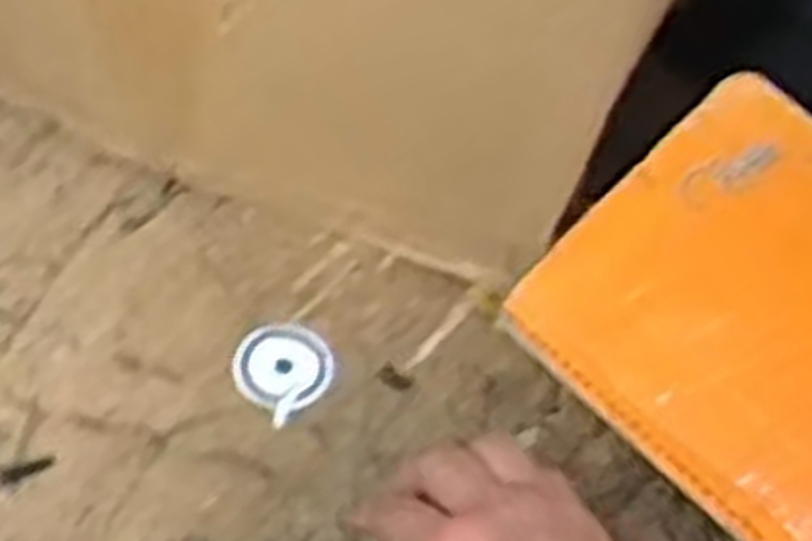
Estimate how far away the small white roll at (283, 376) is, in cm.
59.3
